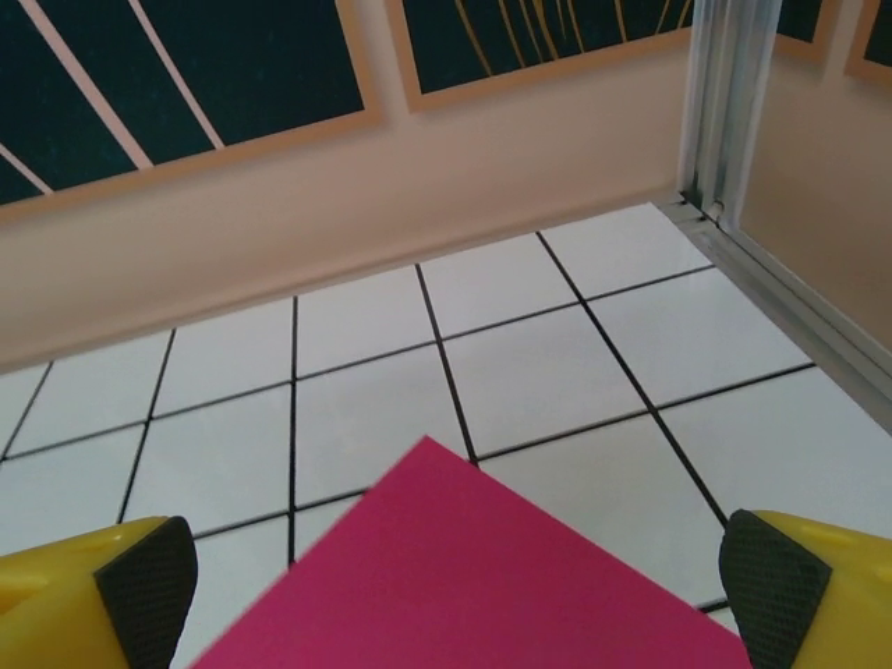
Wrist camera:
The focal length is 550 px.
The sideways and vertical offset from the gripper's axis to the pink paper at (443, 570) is 0.3 cm to the left and 13.6 cm down.
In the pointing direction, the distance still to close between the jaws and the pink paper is 11.2 cm.
